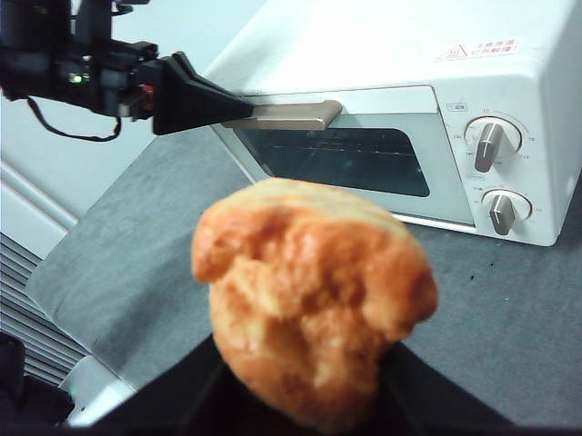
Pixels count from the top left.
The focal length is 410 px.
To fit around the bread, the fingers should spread 46 mm.
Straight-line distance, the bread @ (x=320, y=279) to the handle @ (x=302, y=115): 281 mm.
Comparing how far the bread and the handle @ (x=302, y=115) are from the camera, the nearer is the bread.
